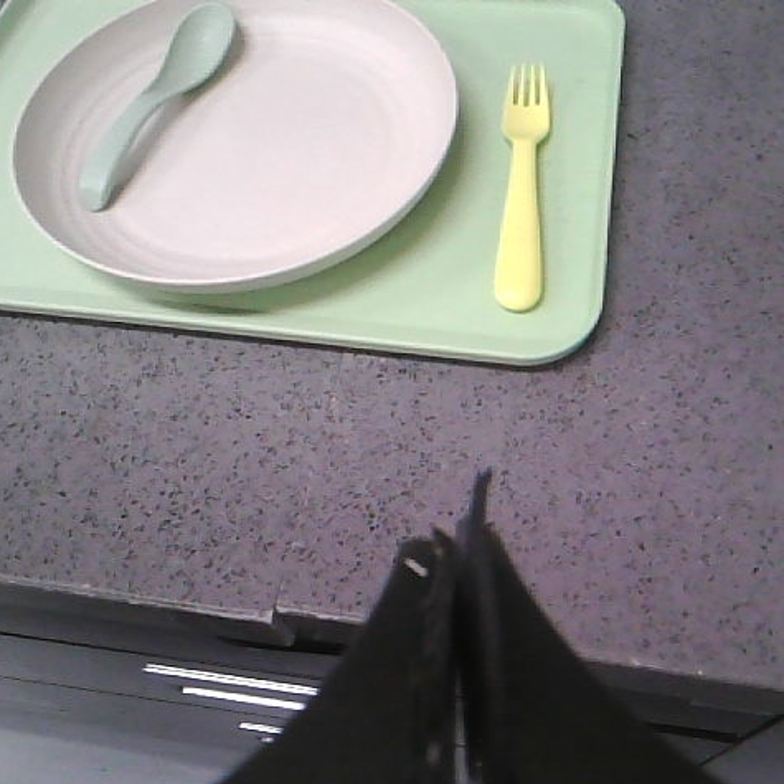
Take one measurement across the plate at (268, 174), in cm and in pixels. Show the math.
Real span ≈ 21.9 cm
Edge pixels: (14, 146), (448, 146)
Apparent span = 448 − 14 = 434 px
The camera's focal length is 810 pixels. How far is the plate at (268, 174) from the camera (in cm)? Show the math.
Depth = focal length × real span ÷ apparent span = 810 × 21.9 ÷ 434 = 40.9 cm
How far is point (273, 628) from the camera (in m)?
0.311
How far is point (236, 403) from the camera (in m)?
0.358
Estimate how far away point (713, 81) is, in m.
0.448
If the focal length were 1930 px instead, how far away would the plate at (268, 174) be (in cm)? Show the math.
Depth = focal length × real span ÷ apparent span = 1930 × 21.9 ÷ 434 = 97.4 cm
